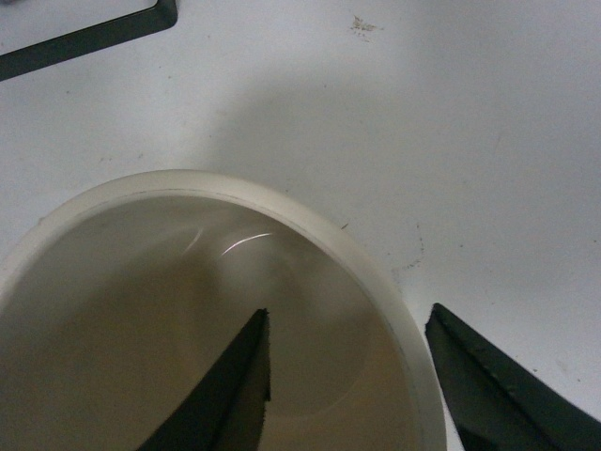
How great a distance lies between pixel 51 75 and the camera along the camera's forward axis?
17.2cm

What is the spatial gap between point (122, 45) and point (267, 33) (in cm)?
6.7

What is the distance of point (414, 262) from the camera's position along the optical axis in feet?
0.472

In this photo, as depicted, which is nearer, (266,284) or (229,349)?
(229,349)

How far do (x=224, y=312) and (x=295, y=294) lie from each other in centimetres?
3.0

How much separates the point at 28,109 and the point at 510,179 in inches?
8.38

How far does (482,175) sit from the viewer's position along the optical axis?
14.1 centimetres

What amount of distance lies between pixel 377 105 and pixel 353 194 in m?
0.036

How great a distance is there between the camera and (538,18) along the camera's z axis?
0.140 metres

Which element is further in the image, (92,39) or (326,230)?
(92,39)

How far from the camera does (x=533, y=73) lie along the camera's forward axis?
13.9 centimetres

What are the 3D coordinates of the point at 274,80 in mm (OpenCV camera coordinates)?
(-11, -62, 155)

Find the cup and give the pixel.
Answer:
(377,272)

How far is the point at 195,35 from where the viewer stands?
16.2cm

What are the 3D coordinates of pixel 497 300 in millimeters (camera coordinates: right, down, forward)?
(73, 26, 139)

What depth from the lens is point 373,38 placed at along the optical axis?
14.9 centimetres

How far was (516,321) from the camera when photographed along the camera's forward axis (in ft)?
0.452

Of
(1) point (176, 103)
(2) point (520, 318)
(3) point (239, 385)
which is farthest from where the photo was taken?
(1) point (176, 103)
